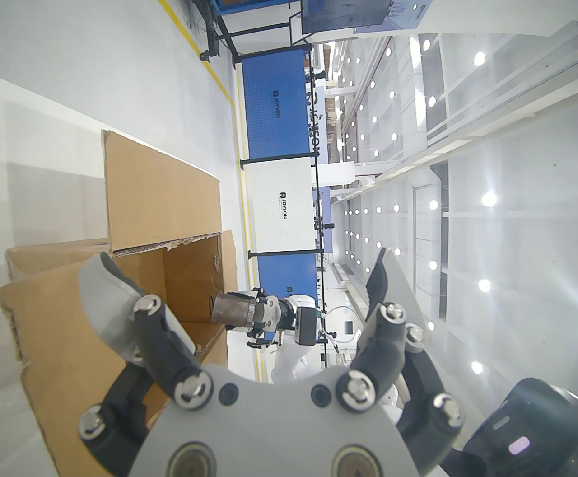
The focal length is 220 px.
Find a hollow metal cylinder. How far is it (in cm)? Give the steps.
Location: (233, 310)
Endpoints: (213, 307), (254, 313)
Span in pixels = sqrt((254 - 213)^2 + (313 - 307)^2) = 41 px
Real span: about 7.1 cm
Distance from the camera = focal length * real span / span in pixels = 220 * 7.1 / 41 = 38.1 cm
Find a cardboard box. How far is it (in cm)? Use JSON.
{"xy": [165, 240], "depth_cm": 28.1}
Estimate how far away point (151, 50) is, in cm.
136.7
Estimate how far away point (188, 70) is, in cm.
182.6
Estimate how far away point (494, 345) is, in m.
3.470
